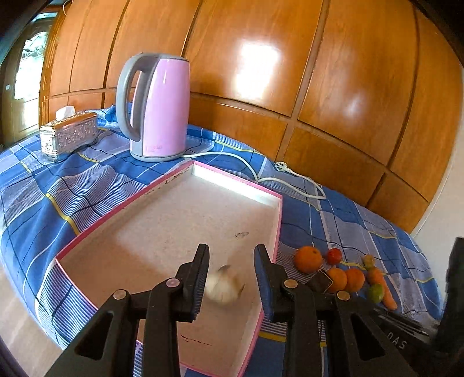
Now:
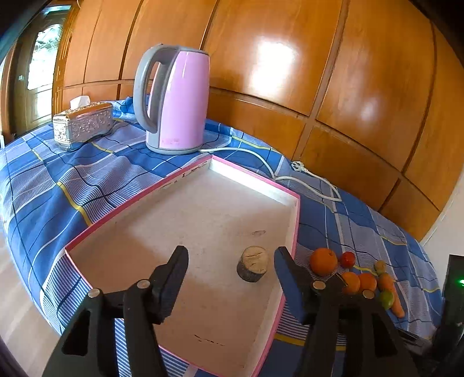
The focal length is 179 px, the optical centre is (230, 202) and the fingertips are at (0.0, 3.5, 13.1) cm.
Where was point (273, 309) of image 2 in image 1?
[257, 309]
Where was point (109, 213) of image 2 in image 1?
[96, 222]
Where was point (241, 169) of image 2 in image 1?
[223, 173]
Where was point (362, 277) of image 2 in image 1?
[349, 273]
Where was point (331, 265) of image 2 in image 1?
[316, 263]
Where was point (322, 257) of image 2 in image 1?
[306, 254]
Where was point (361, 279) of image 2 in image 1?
[348, 274]
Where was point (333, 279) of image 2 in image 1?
[318, 276]
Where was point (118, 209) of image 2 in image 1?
[105, 218]
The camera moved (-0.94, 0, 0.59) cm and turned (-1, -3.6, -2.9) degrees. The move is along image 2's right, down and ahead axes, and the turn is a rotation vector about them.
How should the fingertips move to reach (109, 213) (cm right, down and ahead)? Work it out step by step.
Match in image 1: (96, 222)
Lens distortion: too large to triangulate
Depth ≈ 15.8 cm
Right of the camera ≈ -12.8 cm
Down from the camera ≈ 1.3 cm
From the fingertips = (right, down, depth) - fingertips = (-12.8, 1.3, 15.8) - (0.0, 3.5, 13.1) = (-12.8, -2.2, 2.7) cm
Between the fingers? no
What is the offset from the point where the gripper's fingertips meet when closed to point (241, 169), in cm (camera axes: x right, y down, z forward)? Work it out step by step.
Match in image 1: (223, 173)
Lens distortion: small
Corrected for the turn = (223, 173) rotated by (1, 3.6, 2.9) degrees = (236, 170)
Shift in x = 236 - 241 = -5 px, too small to triangulate
Depth ≈ 33.3 cm
Right of the camera = (x - centre x) * depth / focal length = (241 - 230) * 33.3 / 179 = 2.0 cm
Down from the camera = (y - centre y) * depth / focal length = (169 - 202) * 33.3 / 179 = -6.1 cm
From the fingertips = (right, down, depth) - fingertips = (2.0, -6.1, 33.3) - (0.0, 3.5, 13.1) = (2.0, -9.6, 20.2) cm
Between the fingers? no
